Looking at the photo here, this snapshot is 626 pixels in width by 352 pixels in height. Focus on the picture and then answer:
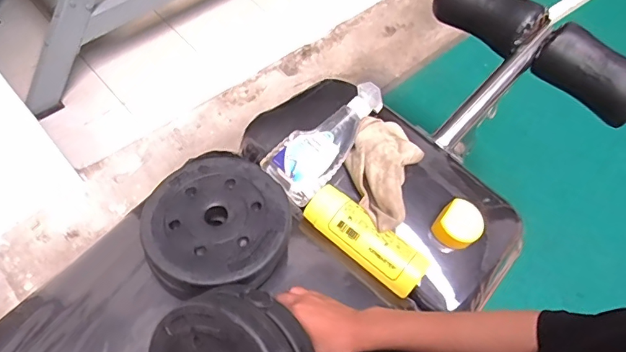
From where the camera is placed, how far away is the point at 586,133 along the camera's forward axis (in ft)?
4.938

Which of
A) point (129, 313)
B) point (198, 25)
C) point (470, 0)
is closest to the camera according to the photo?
point (129, 313)

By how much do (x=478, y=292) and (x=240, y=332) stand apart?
1.334 ft

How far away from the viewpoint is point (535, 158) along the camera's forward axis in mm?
1520

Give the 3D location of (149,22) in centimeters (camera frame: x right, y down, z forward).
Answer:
(-75.8, -70.9, 215.6)

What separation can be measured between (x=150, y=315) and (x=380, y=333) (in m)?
0.289

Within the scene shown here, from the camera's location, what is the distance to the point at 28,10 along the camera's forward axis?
81.79 inches

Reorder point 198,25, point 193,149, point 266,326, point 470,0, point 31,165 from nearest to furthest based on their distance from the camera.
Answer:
point 266,326 → point 470,0 → point 31,165 → point 193,149 → point 198,25

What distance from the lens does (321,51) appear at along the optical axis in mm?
1755

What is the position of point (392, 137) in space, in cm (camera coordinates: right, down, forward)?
(12.5, -6.0, 73.6)

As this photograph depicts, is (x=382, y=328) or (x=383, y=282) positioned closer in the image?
(x=382, y=328)

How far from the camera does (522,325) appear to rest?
41.7 centimetres

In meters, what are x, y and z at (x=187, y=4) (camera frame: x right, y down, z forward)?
(-0.606, -0.831, 2.254)

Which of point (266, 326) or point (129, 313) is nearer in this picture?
point (266, 326)

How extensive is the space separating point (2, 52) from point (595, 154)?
2.445 metres

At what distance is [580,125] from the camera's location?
1483 mm

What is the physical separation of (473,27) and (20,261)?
128.5 centimetres

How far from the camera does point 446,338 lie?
443 millimetres

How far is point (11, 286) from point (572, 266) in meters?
1.609

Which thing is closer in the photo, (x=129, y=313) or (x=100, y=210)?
(x=129, y=313)

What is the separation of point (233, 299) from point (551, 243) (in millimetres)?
1324

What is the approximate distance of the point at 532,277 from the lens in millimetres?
1471

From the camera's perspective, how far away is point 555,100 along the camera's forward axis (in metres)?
1.450
